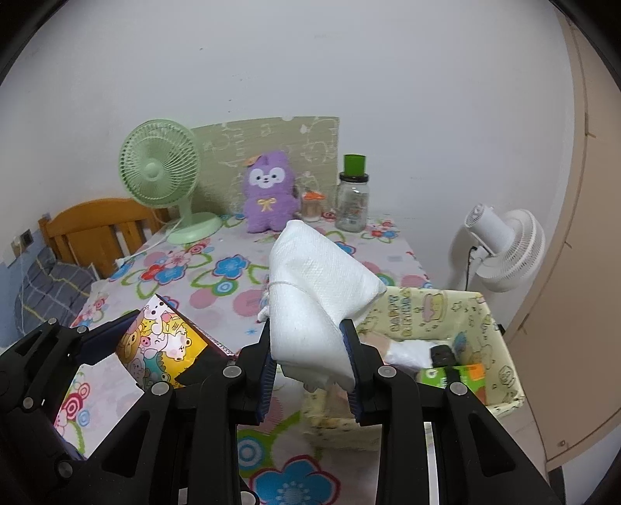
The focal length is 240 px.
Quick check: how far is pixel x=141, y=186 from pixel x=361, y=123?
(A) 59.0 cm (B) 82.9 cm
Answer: (A) 59.0 cm
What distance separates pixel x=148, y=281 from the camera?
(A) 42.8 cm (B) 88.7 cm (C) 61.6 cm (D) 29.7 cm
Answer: (A) 42.8 cm
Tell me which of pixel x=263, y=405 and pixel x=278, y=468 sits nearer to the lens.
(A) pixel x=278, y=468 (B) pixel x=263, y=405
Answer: (B) pixel x=263, y=405
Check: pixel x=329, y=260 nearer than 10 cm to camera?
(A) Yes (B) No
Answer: (B) No
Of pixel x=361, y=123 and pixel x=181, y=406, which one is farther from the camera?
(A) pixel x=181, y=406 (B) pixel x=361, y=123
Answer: (B) pixel x=361, y=123
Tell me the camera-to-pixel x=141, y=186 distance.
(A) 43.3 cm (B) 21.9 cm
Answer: (A) 43.3 cm
